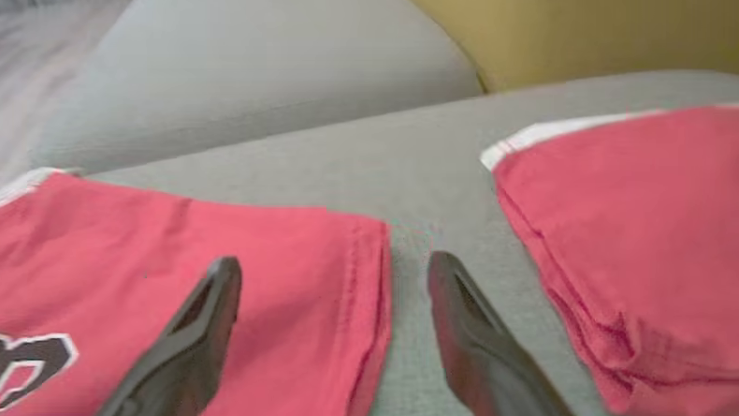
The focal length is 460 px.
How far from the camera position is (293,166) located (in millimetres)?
325

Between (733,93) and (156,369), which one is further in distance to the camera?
(733,93)

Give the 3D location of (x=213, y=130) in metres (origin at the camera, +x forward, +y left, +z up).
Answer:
(0.515, 0.177, 0.087)

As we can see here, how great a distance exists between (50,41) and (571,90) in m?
2.685

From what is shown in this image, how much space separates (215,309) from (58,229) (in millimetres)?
235

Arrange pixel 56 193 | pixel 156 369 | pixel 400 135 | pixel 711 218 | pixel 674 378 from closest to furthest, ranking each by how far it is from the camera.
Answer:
pixel 156 369 < pixel 674 378 < pixel 711 218 < pixel 56 193 < pixel 400 135

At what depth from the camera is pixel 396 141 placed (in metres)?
0.339

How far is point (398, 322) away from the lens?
20.5cm

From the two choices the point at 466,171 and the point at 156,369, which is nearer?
the point at 156,369

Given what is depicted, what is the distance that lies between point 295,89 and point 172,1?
1.648ft

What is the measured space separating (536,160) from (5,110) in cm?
195.1

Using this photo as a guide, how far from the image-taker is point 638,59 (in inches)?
20.07

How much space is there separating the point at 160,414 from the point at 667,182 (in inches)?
8.91

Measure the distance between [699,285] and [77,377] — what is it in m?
0.245

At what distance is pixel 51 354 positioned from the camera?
0.197m

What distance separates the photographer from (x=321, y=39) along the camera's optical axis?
594 millimetres

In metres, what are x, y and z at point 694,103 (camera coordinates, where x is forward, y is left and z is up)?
(0.358, -0.236, 0.076)

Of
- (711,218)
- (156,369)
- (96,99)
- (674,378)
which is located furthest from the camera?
(96,99)

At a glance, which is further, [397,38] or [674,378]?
[397,38]

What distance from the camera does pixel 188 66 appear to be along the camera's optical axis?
57.4cm

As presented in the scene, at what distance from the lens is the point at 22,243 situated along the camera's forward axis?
260mm

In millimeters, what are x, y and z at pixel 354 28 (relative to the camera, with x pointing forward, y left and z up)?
(620, 21, 234)

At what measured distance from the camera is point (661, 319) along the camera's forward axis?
0.177 meters
